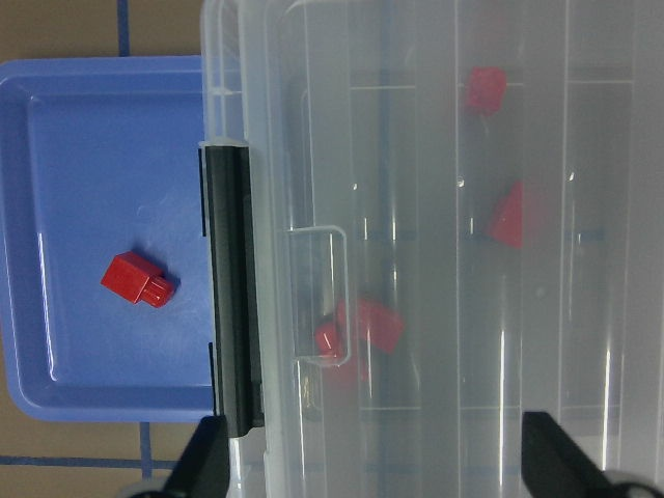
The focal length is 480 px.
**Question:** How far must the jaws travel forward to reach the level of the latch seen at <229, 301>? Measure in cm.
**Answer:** 4.7 cm in the pointing direction.

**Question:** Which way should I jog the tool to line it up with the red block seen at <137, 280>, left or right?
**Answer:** That's left.

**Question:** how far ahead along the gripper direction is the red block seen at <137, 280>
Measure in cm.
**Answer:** Around 26.8 cm to go.

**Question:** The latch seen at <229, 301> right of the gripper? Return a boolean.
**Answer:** False

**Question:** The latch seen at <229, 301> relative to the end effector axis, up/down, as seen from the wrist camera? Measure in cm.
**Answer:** Move 3.1 cm up.

